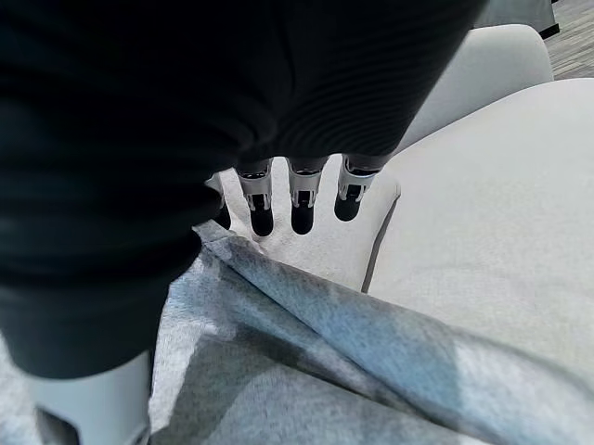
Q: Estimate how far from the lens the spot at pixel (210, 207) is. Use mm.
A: The spot at pixel (210, 207) sits about 70mm away.
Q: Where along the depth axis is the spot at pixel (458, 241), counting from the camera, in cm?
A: That's 33.9cm.
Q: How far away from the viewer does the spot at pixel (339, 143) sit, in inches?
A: It's about 3.6in away.
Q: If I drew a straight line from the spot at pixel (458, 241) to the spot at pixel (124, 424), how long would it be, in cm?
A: That's roughly 36.2cm.
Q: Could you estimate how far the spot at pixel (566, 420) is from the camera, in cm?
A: I'd say 10.1cm.
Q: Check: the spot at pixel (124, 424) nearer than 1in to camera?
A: no
